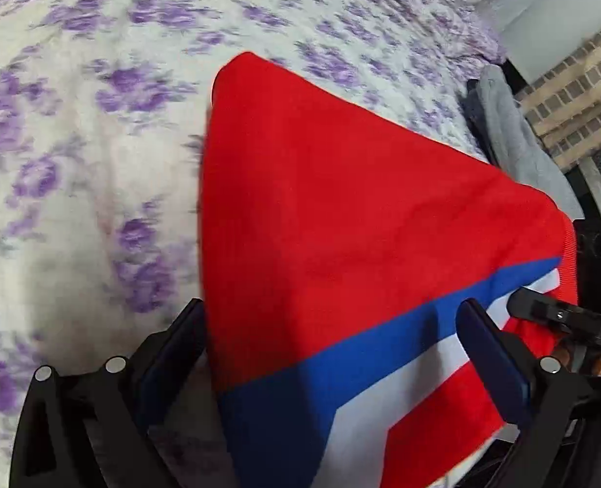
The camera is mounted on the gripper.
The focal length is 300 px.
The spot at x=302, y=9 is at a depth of 30.4 cm.
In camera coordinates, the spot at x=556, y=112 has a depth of 56.5 cm.
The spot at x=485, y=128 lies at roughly 39.3 cm from the camera.
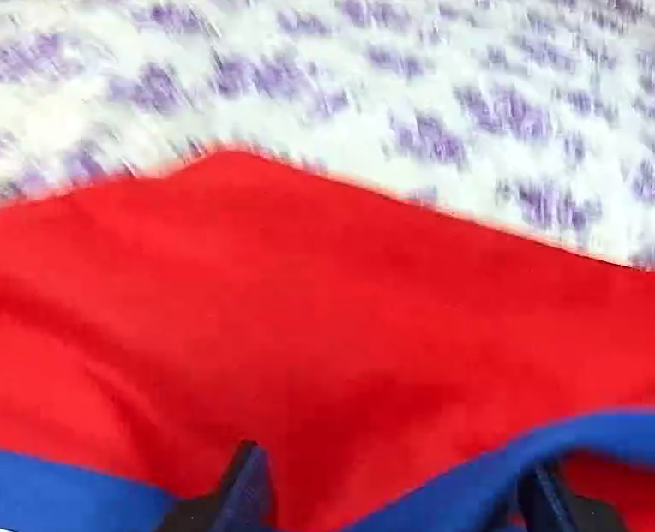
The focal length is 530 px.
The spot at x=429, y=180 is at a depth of 26.7 cm.
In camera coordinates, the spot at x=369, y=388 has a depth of 15.4 cm.
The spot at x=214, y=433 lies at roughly 14.0 cm from the camera.
